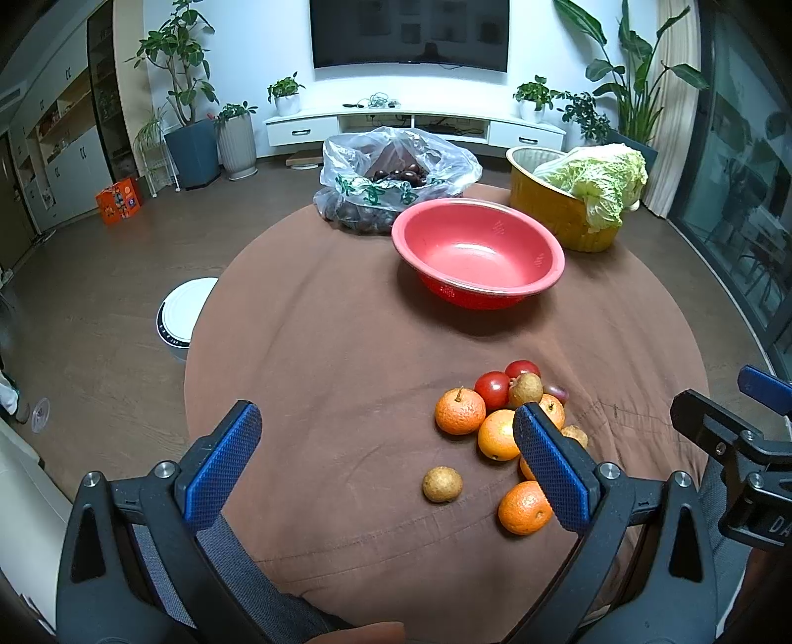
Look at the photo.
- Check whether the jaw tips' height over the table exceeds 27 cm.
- No.
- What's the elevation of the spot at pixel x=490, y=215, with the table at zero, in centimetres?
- Approx. 4.3 cm.
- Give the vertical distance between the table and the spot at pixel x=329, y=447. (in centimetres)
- Approx. 0.0 cm.
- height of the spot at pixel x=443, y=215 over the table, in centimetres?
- Approx. 4.0 cm.
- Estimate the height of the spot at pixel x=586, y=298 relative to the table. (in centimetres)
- Approx. 0.0 cm.
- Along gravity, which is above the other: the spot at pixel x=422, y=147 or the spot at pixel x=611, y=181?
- The spot at pixel x=611, y=181.
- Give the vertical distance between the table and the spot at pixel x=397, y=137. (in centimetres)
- Approx. 9.7 cm.
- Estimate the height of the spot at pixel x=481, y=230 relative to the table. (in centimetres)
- Approx. 2.2 cm.
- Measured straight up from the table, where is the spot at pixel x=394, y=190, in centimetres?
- Approx. 7.1 cm.
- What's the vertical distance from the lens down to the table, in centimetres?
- Approx. 22.7 cm.
